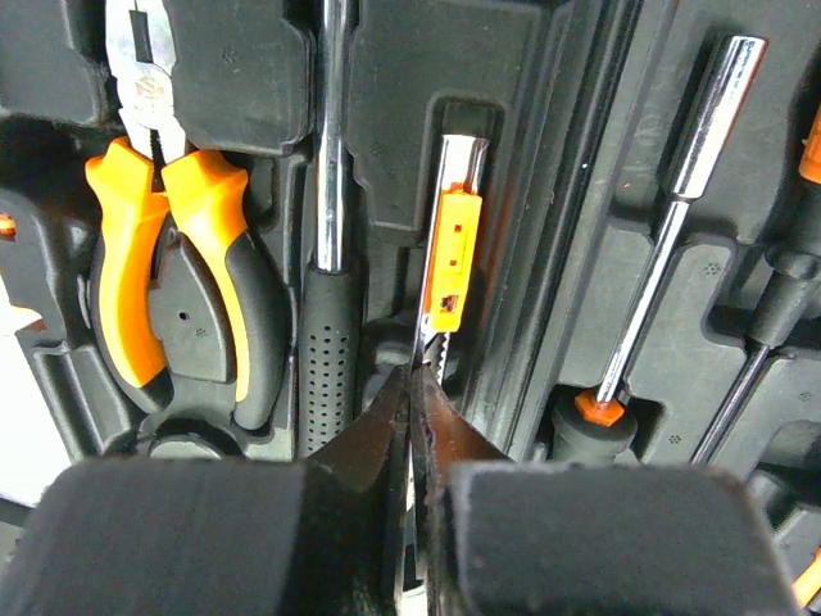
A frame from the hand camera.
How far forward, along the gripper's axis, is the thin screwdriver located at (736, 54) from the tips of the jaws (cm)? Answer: 2.4 cm
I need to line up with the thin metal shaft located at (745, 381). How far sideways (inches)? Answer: 3.7 in to the right
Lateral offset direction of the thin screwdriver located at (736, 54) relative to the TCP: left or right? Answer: right
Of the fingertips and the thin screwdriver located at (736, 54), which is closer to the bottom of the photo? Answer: the fingertips
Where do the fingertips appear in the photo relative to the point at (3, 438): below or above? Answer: above
